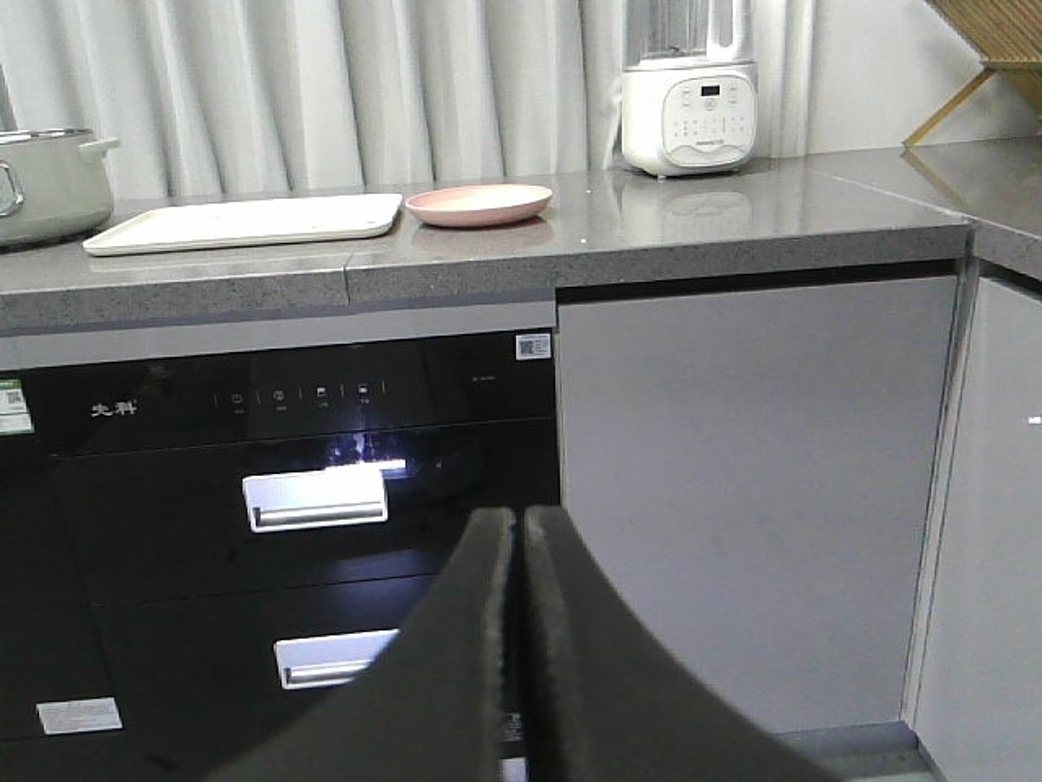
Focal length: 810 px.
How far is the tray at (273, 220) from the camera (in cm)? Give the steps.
Real size: about 38.2 cm
Opposite edges: (102, 233), (396, 212)
Apparent size = sqrt((396 - 102)^2 + (233 - 212)^2) = 295 px
Depth = focal length * real size / apparent size = 810 * 38.2 / 295 = 104.9 cm
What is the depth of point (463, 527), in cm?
101.1
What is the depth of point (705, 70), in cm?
124.3
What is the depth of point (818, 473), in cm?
101.0
